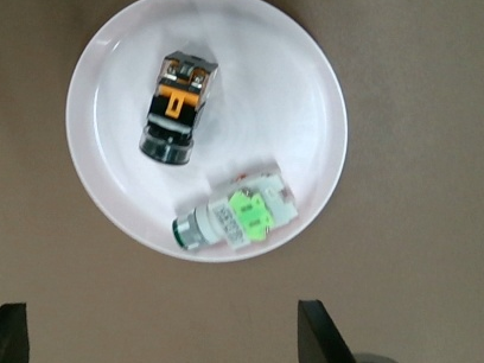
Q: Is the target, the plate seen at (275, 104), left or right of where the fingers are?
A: Right
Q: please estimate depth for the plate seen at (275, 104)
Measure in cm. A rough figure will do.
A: 29 centimetres
